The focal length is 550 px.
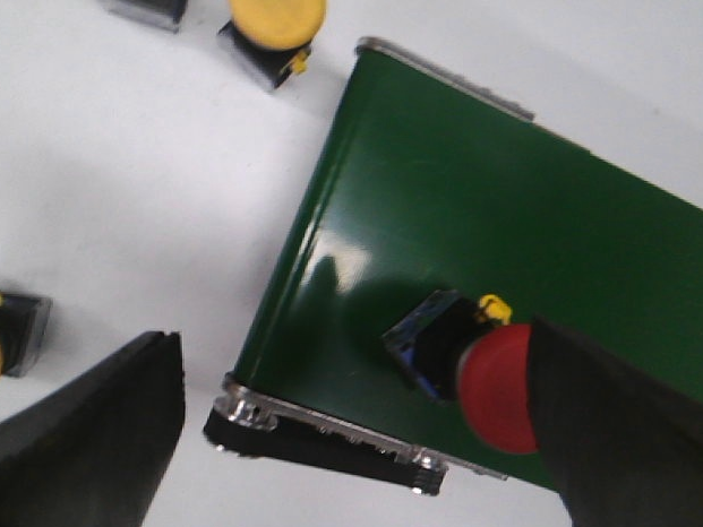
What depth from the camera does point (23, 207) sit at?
0.863 ft

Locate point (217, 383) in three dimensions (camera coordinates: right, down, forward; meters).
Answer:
(-0.068, 0.061, 0.288)

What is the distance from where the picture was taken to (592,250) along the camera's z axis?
0.825 feet

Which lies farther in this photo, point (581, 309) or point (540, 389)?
point (581, 309)

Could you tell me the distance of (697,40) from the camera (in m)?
0.338

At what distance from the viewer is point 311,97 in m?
0.288

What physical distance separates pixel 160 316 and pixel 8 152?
103 millimetres

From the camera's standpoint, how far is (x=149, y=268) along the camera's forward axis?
277 millimetres

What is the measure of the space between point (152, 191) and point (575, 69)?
9.71 inches

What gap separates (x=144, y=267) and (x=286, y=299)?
9.4 cm

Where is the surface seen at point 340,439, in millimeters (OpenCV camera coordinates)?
(-5, 75, 243)

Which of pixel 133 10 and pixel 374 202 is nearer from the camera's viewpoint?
pixel 374 202

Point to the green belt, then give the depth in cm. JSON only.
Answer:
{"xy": [490, 207], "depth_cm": 23.9}

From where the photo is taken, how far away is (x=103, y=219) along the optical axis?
0.889ft

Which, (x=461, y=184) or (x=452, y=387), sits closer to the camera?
(x=452, y=387)

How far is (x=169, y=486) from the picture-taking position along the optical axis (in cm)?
28.8

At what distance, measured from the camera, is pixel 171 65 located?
273 mm

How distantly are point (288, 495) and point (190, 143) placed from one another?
19.1 cm

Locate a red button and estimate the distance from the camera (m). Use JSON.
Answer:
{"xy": [490, 370], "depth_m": 0.160}
